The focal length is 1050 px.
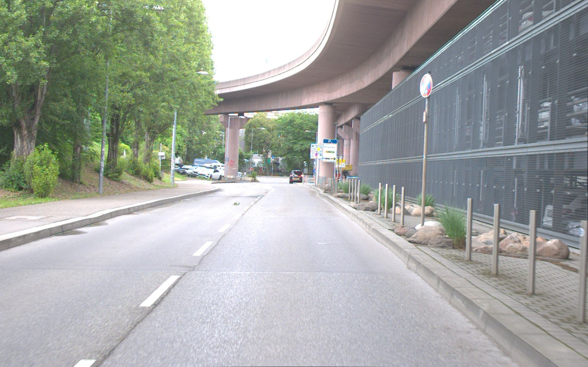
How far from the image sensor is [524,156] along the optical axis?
24837mm

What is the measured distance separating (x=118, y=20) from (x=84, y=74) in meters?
2.84

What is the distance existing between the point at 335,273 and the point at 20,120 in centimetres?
2701

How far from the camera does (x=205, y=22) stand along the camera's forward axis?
231 ft

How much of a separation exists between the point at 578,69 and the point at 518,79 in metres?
5.45

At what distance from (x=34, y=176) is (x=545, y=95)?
22.4 meters

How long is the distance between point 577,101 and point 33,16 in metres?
21.6

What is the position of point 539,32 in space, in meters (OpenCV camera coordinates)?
(5.56, -3.29, 23.59)

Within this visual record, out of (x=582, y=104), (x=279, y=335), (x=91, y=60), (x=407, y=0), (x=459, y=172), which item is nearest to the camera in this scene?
(x=279, y=335)

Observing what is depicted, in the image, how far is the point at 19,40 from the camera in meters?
36.6

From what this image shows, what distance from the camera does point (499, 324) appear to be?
30.4 ft

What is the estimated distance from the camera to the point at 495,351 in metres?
8.70

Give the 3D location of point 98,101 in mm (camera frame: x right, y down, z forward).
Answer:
(-8195, -3284, 44381)

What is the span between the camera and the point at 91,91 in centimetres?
4376

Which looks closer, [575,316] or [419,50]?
[575,316]

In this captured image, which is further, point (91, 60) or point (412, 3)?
point (412, 3)

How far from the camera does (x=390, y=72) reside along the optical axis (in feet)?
255

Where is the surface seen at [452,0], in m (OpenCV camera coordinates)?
(6.75, -7.48, 44.07)

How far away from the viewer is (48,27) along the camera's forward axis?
122ft

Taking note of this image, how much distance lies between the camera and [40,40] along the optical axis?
118 feet

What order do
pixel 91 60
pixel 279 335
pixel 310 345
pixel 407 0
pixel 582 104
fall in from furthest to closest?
pixel 407 0 → pixel 91 60 → pixel 582 104 → pixel 279 335 → pixel 310 345

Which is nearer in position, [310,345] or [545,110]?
[310,345]

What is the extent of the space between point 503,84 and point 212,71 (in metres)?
48.6
